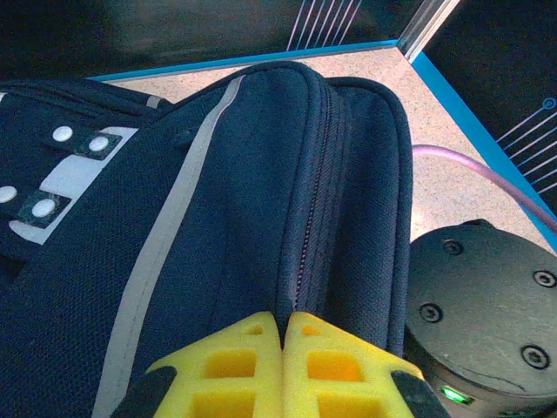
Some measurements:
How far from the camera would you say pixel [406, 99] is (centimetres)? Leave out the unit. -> 56.8
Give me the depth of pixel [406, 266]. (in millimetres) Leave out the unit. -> 103
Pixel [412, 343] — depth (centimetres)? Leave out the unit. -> 10.2
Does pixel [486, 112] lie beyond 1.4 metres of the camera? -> No
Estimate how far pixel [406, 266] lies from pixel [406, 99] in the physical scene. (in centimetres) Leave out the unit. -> 53.7
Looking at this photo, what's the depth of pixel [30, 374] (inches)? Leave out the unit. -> 4.9
